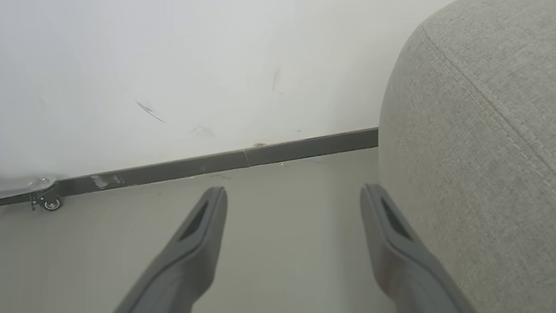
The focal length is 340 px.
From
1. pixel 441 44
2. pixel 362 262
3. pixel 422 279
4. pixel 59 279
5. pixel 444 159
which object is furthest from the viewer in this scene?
pixel 59 279

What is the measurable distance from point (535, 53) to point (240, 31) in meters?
0.484

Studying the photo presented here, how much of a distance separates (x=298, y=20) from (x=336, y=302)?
0.456 m

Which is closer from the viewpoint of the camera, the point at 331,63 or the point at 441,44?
the point at 441,44

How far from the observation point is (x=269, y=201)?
0.675 metres

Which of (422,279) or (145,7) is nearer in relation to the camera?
(422,279)

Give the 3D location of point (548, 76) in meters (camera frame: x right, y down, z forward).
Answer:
(0.145, -0.043, 0.188)

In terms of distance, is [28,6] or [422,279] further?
[28,6]

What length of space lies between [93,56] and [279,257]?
0.495 meters

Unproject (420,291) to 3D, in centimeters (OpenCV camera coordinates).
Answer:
(3.2, 3.0, 7.3)

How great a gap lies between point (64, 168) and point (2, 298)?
312 millimetres

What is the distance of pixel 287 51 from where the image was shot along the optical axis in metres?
0.628

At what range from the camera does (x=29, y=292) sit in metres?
0.611

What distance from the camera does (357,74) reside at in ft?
2.127

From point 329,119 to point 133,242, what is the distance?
0.466 meters

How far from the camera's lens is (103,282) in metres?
0.597

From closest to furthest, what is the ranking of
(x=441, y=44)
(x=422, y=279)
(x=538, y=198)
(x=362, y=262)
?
(x=422, y=279), (x=538, y=198), (x=441, y=44), (x=362, y=262)

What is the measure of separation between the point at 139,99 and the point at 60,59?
15.0 cm

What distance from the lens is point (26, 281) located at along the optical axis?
0.636m

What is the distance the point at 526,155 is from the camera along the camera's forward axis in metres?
0.170

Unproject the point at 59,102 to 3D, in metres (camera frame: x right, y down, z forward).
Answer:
(-0.441, -0.108, 0.704)

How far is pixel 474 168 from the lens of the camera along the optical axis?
20.0 centimetres

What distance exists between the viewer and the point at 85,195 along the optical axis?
826mm
